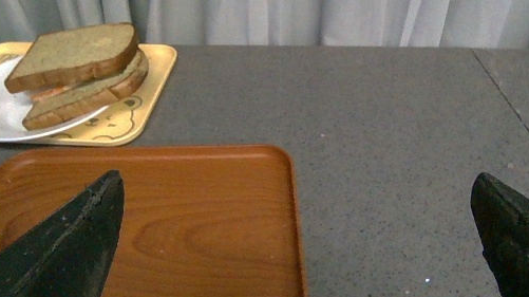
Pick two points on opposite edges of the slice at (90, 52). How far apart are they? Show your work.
Real span ≈ 14.5 cm
Endpoints: (16, 66), (137, 44)
Span in the image = √((137 − 16)² + (66 − 44)²) = 123 px
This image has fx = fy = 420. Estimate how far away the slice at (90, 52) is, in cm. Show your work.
Depth = focal length × real span ÷ span in the image = 420 × 14.5 ÷ 123 = 49.5 cm
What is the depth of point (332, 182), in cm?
42.6
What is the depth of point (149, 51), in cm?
65.2
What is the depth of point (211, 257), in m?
0.35
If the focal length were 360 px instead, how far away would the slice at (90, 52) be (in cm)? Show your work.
Depth = focal length × real span ÷ span in the image = 360 × 14.5 ÷ 123 = 42.4 cm
